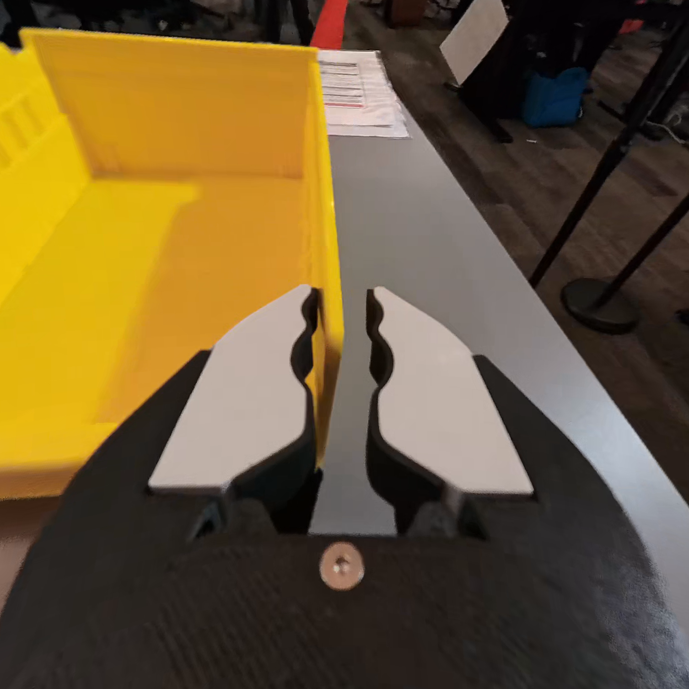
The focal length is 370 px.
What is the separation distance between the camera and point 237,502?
0.064 metres

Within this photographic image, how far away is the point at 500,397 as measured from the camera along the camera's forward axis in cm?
8.5

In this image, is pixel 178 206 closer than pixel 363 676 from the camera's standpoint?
No

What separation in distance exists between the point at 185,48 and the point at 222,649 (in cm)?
34.1

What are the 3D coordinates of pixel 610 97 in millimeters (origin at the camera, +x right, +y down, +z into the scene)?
(1959, -1840, 2548)

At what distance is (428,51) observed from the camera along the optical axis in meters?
2.937

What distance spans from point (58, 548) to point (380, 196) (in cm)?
32.9

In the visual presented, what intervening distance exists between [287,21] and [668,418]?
4.166m

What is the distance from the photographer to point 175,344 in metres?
0.219

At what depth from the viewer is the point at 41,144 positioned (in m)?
0.246

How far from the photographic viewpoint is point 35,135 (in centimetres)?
24.2

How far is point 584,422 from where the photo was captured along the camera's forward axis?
0.695ft

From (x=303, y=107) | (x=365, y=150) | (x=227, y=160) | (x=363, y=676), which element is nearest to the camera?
(x=363, y=676)

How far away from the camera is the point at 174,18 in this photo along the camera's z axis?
261.3cm

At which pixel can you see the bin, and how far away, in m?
[95, 252], 0.255 m

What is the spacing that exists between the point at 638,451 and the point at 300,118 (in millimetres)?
327

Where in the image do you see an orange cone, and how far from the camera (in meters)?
(335, 5), 2.196 meters

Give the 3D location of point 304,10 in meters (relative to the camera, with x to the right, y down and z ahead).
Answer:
(-0.242, -2.027, 2.024)
